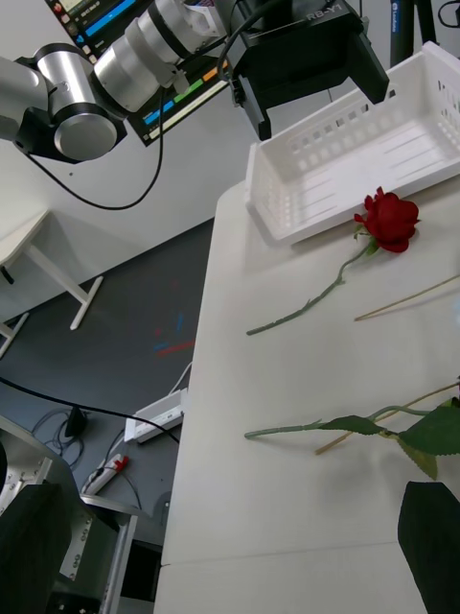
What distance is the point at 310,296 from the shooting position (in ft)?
1.871

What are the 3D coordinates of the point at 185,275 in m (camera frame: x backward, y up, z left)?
(-2.422, 0.208, 0.254)

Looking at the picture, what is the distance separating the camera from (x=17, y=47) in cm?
203.5

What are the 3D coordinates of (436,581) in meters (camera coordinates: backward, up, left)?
(-0.079, -0.058, -0.045)

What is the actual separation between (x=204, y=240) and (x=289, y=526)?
2.341 m

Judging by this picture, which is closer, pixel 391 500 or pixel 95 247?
pixel 391 500

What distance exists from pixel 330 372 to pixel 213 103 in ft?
7.056

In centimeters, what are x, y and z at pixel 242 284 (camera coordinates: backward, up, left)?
(-69.4, 4.4, -3.3)

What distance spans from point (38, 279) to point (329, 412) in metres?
3.322

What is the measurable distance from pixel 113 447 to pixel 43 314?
2123 mm

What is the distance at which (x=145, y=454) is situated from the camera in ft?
5.063

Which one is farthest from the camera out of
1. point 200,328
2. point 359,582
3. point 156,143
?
point 156,143

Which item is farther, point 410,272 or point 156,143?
point 156,143

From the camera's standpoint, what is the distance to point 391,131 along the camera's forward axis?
739 mm

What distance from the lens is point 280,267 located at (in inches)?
26.12

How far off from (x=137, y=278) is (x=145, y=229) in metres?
0.392

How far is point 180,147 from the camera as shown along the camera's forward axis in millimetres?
2387

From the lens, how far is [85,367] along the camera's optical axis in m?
2.317

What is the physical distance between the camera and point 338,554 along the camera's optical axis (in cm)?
33.0

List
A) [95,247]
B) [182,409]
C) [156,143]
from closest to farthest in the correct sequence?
[182,409] → [156,143] → [95,247]

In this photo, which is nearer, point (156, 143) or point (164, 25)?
point (164, 25)

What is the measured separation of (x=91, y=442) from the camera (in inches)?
69.69

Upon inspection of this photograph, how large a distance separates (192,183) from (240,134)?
0.464m
